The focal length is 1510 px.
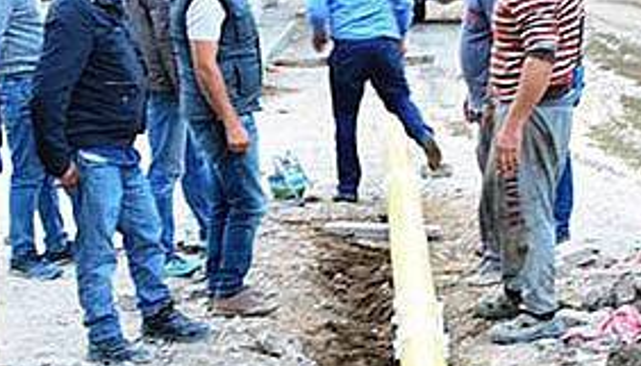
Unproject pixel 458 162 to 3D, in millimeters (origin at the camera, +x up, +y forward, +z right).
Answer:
(163, 11970, 1095)

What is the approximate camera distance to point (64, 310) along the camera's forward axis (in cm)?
743

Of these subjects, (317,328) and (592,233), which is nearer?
(317,328)

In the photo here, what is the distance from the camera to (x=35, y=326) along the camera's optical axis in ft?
23.5

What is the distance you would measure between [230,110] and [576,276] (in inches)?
86.0

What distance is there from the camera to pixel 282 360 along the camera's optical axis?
6786mm

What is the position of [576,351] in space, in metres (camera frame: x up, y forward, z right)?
(-0.75, 6.63, 1.14)

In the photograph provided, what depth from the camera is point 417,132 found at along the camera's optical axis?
33.3 feet

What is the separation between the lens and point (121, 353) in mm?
6508

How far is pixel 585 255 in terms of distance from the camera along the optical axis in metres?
8.31

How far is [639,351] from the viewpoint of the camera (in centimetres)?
598

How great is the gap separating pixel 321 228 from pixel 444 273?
1.44 m

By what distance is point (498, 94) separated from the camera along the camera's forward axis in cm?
669

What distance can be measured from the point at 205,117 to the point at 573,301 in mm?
2028

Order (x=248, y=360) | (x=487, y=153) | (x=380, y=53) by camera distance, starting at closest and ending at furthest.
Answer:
1. (x=248, y=360)
2. (x=487, y=153)
3. (x=380, y=53)

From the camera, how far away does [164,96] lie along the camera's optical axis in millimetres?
7772

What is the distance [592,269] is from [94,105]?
10.1 ft

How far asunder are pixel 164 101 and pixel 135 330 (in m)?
1.34

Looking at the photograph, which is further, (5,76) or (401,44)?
(401,44)

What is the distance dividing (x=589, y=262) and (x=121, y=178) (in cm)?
293

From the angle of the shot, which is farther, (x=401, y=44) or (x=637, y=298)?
(x=401, y=44)

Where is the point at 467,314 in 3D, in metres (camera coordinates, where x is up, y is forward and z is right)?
(-0.66, 7.47, 0.73)

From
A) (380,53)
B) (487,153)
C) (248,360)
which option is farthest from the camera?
(380,53)
